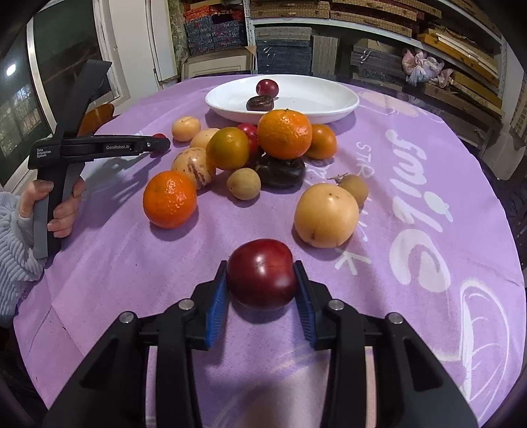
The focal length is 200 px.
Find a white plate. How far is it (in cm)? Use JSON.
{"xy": [326, 101], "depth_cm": 31.1}
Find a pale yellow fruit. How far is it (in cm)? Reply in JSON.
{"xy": [326, 214], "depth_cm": 12.0}
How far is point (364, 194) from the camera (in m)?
0.150
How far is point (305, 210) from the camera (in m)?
0.128
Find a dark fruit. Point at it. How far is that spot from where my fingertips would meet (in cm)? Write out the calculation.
Where the fingertips would meet: at (262, 272), depth ≈ 12.9 cm
Dark fruit: at (260, 274), depth ≈ 9.4 cm
Ahead = object depth − fingertip depth = 9.4 − 12.9 = -3.5 cm
Right of the fingertips ≈ -0.1 cm
Down from the fingertips ≈ -0.9 cm
Total distance = √(ahead² + right² + down²) = √((-3.5)² + (-0.1)² + (-0.9)²) = 3.6 cm
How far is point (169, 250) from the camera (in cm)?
14.8
